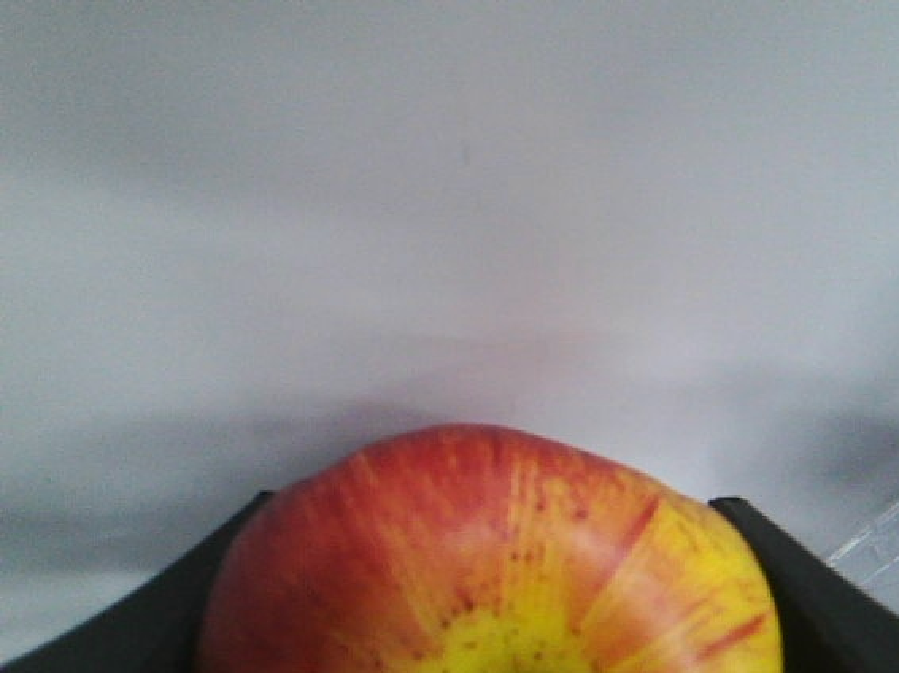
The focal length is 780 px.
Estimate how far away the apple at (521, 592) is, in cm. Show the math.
True size ~ 6.0 cm
Edges: (212, 592), (769, 592)
Apparent size = 769 - 212 = 557 px
Depth = focal length * true size / apparent size = 780 * 6.0 / 557 = 8.4 cm
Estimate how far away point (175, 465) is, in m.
0.132
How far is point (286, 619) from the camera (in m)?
0.076
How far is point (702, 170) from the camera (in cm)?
11.3
